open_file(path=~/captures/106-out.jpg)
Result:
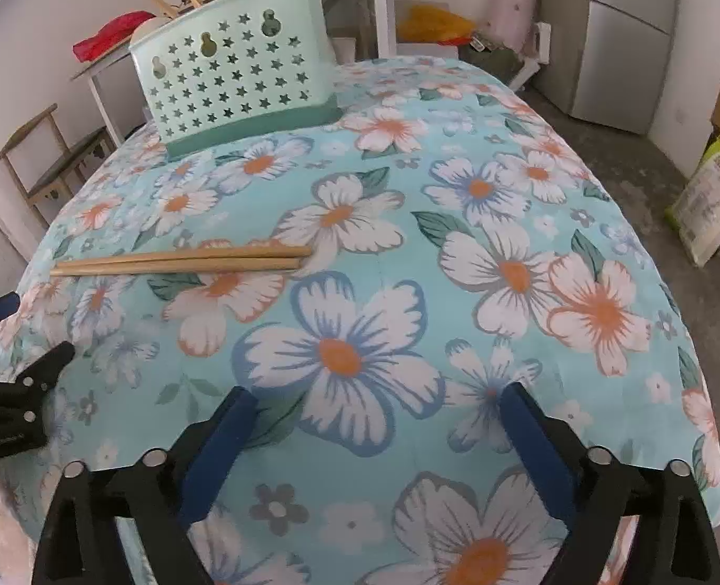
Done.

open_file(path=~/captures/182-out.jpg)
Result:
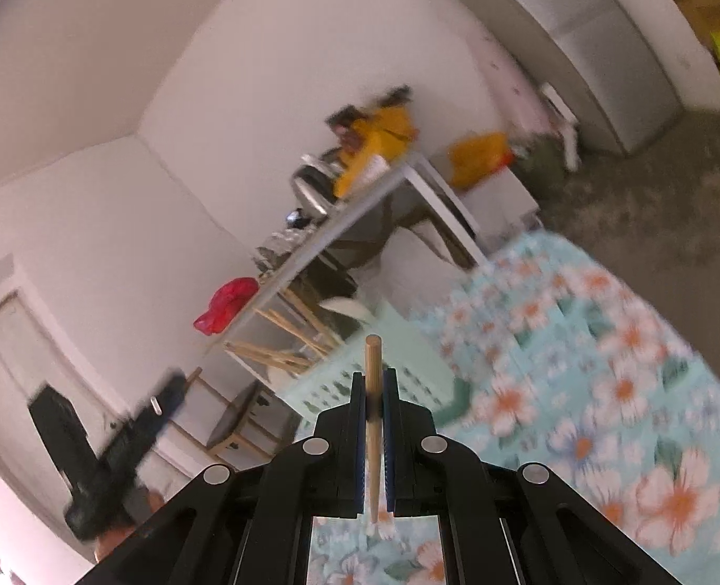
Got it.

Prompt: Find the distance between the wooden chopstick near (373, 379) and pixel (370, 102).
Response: 1.949 m

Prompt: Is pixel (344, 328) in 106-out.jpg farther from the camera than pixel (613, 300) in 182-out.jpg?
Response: No

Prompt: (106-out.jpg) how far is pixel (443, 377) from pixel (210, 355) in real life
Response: 0.091 m

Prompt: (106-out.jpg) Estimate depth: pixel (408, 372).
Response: 0.111 m

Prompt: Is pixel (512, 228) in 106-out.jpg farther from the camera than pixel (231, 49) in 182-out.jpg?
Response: No

